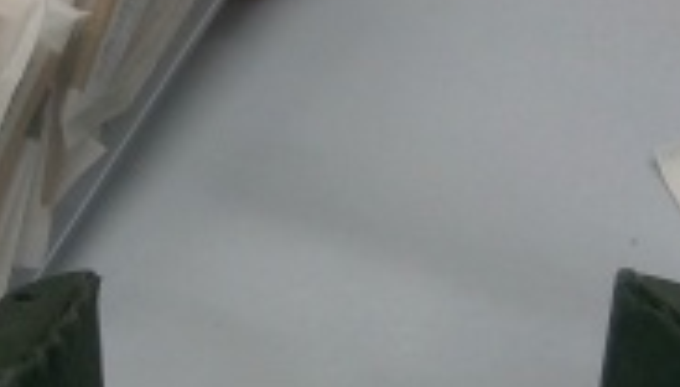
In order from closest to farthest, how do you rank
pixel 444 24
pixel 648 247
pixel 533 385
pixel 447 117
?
pixel 533 385
pixel 648 247
pixel 447 117
pixel 444 24

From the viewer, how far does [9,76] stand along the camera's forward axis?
13.5 centimetres

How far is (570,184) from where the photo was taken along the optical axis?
0.181 meters

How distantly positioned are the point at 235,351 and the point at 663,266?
88mm

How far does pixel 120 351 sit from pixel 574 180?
103mm

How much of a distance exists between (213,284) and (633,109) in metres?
0.106

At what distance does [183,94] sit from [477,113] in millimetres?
71

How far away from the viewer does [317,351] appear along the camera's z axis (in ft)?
0.507

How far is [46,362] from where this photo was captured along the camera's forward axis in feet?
0.249

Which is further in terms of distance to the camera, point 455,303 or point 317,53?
point 317,53

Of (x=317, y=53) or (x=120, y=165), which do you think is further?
(x=317, y=53)

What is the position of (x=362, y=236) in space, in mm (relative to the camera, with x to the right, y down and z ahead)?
(4, 9, 172)

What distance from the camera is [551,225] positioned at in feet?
0.570

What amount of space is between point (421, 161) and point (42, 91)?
0.083 metres

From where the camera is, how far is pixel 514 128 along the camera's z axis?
192 mm

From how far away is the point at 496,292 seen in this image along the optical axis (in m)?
0.163

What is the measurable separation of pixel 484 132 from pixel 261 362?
0.252 ft

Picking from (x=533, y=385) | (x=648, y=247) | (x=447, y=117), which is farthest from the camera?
(x=447, y=117)

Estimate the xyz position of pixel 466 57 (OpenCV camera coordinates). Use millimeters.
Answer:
(31, -33, 207)

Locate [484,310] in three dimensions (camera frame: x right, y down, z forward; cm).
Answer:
(2.8, 2.3, 16.0)

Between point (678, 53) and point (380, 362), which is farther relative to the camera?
point (678, 53)

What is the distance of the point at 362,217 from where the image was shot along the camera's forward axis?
17.5cm

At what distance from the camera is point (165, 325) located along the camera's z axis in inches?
6.21
